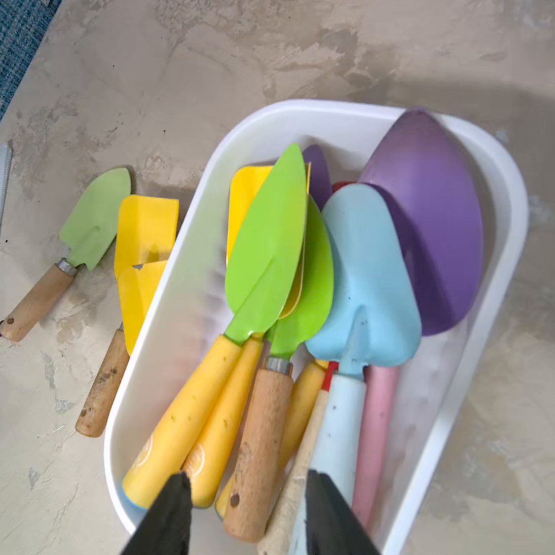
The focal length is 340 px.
**Question:** Bucketing x into two bins where bin 0 is the left half, which does the shovel located at [371, 330] fall in, column 1 or column 0?
**Answer:** Column 1.

**Question:** From the middle of the image, which direction, left or right, should a sideways sweep go so that it meets the white storage box located at [188, 318] on its way to the border?
**Answer:** Left.

**Question:** Counting pixel columns from the left edge, does the shovel located at [371, 330] come before the middle column?
**Answer:** No.

